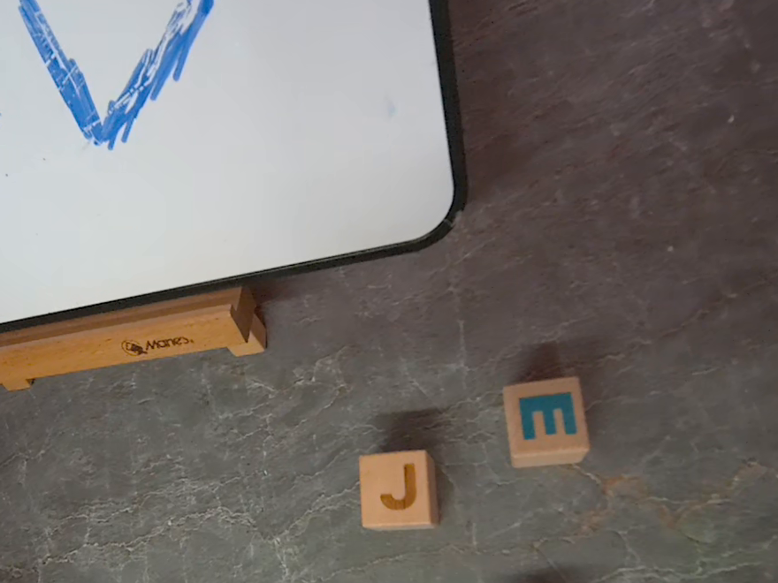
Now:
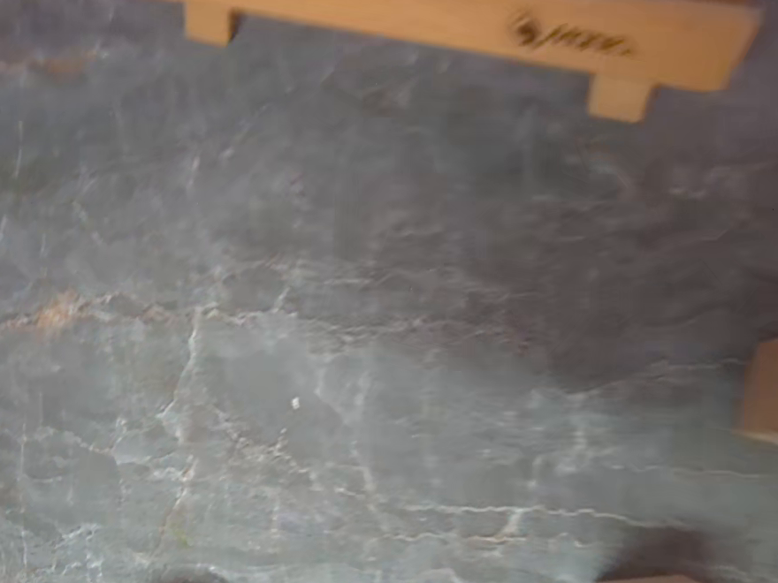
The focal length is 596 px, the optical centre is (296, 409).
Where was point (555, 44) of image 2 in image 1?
[154, 349]
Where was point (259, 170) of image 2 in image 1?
[60, 456]
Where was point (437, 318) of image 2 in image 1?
[180, 516]
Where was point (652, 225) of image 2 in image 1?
[291, 410]
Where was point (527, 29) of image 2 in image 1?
[135, 348]
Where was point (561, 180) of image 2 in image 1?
[232, 401]
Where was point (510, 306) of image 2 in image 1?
[221, 493]
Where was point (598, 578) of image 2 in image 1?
out of view
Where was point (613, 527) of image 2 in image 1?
out of view
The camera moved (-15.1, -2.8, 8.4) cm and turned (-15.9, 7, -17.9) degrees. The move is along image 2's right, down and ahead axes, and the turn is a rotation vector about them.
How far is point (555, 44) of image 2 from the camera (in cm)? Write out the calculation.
Same point in image 1: (154, 349)
Lens distortion: small, but non-square pixels can throw off triangulation
Depth by eye ≈ 16.9 cm
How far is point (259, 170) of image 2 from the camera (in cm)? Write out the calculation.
Same point in image 1: (60, 456)
Lens distortion: small, but non-square pixels can throw off triangulation
Depth by eye ≈ 23.5 cm
